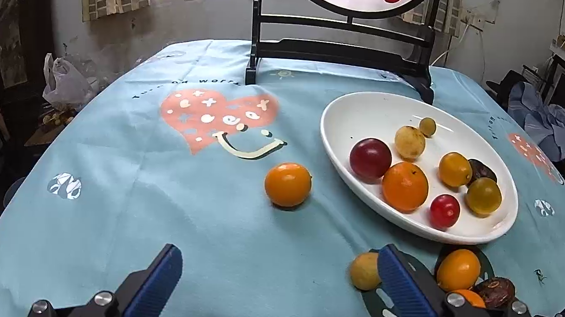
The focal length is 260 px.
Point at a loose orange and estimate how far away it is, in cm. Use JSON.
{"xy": [287, 184], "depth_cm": 20.4}
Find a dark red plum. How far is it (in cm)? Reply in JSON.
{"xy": [369, 160], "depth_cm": 21.9}
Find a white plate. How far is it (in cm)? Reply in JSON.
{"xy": [333, 127], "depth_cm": 28.0}
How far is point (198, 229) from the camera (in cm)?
19.3
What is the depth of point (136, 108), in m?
0.296
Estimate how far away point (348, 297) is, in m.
0.162
